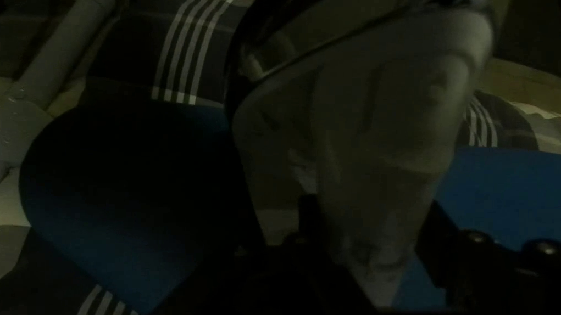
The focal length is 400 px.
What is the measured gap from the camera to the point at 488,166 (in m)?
0.37

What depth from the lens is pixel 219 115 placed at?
332 mm

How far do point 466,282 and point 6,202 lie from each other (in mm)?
321

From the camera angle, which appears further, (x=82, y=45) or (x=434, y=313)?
(x=82, y=45)

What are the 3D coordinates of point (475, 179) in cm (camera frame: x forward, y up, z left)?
(36.0, -2.0, -17.7)

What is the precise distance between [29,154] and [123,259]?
101 mm

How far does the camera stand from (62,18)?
1.324 feet

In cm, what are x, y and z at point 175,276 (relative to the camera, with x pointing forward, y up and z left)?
(27.7, -8.2, 7.2)

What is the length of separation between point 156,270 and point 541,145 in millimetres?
408

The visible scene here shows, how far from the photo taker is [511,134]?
0.43m

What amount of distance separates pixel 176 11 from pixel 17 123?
0.17 metres

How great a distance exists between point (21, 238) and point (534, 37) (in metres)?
1.75

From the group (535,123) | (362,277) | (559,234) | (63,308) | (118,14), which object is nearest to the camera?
(362,277)

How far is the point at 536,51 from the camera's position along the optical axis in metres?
1.49

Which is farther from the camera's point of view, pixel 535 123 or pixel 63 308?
pixel 535 123

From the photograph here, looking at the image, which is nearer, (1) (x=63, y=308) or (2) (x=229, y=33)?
(1) (x=63, y=308)

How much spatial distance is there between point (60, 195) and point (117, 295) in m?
0.08

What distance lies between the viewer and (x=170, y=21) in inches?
14.89

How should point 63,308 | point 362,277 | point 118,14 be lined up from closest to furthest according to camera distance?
point 362,277
point 63,308
point 118,14

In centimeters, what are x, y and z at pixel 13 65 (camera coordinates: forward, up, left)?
(37.7, 8.3, 24.2)

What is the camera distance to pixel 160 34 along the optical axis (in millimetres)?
370

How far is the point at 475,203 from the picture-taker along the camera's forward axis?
35.1 cm

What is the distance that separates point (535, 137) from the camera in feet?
1.43
